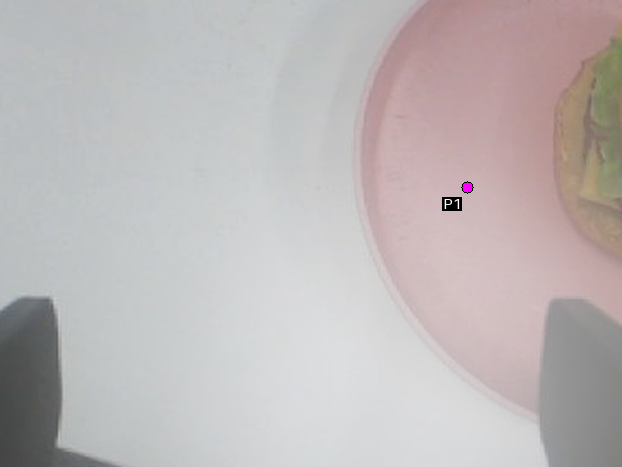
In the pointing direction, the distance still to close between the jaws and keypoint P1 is 21.9 cm.
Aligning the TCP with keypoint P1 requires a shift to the right.
